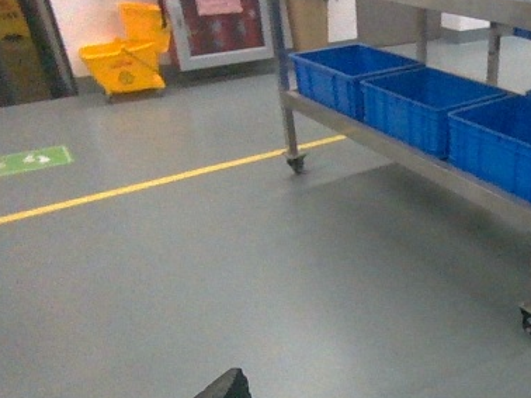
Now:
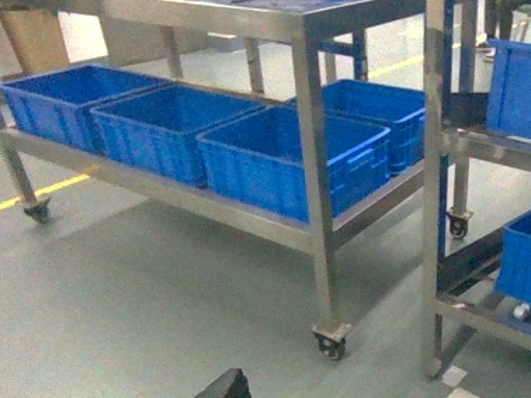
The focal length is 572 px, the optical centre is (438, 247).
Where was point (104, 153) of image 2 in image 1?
[363, 120]
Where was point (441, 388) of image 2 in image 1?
out of view
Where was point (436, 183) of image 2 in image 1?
out of view
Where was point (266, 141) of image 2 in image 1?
[504, 126]
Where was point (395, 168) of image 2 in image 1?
out of view
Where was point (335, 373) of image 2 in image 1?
out of view
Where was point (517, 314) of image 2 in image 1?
out of view
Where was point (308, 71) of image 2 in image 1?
out of view
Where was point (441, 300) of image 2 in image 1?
out of view
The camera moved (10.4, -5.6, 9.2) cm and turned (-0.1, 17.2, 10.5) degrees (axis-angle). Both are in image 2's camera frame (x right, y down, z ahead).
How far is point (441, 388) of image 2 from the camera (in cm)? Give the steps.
Match in image 1: out of view, so can't triangulate
Depth ≈ 145.2 cm
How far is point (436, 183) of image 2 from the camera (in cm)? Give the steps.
Match in image 1: out of view, so can't triangulate
Depth ≈ 118.7 cm
